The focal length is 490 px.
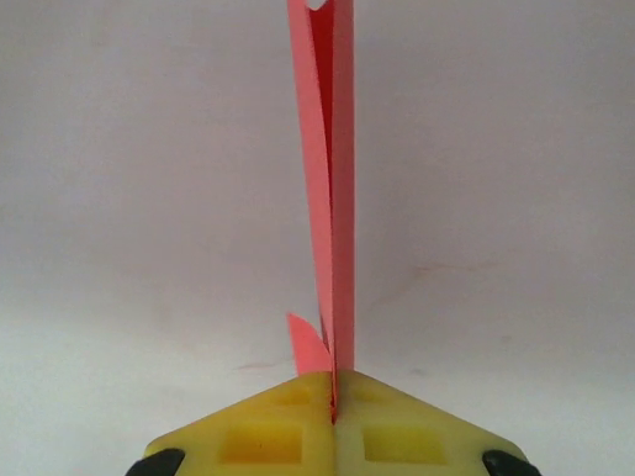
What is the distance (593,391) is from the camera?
184 mm

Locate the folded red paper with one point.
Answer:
(332, 175)

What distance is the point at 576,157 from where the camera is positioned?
18.0 cm

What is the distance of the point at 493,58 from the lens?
182mm

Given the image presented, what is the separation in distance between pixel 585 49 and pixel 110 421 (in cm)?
24.5

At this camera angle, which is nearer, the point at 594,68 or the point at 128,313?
the point at 594,68

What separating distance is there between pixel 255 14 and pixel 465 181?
0.107m

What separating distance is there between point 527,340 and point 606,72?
106 millimetres

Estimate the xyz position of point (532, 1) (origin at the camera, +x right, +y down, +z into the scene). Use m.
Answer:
(0.081, -0.090, 0.179)

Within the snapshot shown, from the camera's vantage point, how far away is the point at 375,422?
72 mm

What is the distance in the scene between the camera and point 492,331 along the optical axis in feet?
0.617

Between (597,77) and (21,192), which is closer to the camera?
(597,77)

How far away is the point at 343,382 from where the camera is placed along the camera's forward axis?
8.5cm

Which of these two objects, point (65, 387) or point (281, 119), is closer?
point (281, 119)

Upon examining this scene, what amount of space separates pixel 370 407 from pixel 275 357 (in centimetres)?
12.8

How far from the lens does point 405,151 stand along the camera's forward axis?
0.618ft

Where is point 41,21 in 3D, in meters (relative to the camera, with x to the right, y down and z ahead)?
(-0.119, -0.093, 0.206)

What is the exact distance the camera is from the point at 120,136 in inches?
8.05
